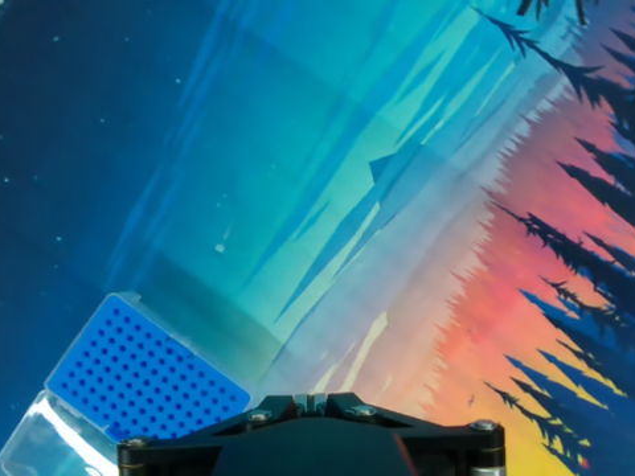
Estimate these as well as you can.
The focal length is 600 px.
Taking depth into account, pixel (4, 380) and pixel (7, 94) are 21.5 cm apart.
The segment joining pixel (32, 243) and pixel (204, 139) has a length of 15.2 cm.
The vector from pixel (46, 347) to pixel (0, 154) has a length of 14.9 cm.
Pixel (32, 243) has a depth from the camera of 45.1 cm.
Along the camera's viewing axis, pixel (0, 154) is 45.3 cm out.
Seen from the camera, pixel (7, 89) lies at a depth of 45.2 cm.
